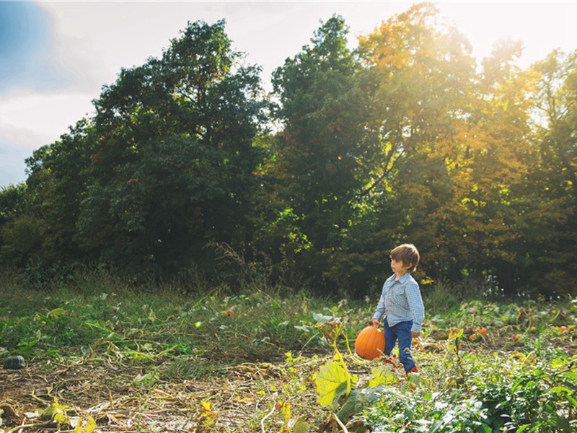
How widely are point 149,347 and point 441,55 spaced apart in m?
12.5

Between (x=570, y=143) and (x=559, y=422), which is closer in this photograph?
(x=559, y=422)

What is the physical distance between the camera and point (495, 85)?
14.3 meters

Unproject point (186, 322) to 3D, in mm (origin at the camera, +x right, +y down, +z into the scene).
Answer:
(-1201, 1252, 5785)

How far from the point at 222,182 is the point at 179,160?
1410 millimetres

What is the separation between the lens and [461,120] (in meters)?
13.8

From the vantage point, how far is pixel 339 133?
14.2 metres

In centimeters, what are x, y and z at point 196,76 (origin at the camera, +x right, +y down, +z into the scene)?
(-306, -465, 1638)

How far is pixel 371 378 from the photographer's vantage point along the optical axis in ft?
9.12

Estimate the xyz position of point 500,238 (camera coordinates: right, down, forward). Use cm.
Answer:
(575, 60, 1331)

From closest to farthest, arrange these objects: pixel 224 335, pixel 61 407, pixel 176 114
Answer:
pixel 61 407 < pixel 224 335 < pixel 176 114

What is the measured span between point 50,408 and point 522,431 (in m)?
2.52

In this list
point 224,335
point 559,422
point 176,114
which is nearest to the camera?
point 559,422

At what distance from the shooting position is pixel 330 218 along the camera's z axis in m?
14.1

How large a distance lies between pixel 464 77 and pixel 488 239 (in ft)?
15.1

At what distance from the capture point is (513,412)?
1.90 m

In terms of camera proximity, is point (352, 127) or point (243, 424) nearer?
point (243, 424)

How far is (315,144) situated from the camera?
14.7m

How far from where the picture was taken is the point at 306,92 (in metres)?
14.9

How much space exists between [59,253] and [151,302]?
1216 centimetres

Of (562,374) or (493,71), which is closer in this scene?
(562,374)

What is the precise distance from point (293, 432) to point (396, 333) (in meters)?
2.01

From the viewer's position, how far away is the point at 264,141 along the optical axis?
54.9 ft
